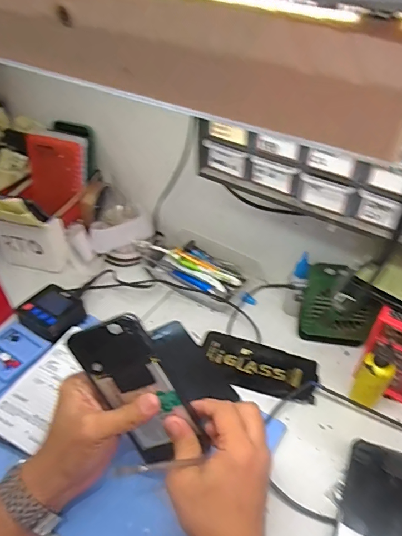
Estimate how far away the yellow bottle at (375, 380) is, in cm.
48.6
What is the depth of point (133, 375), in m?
0.38
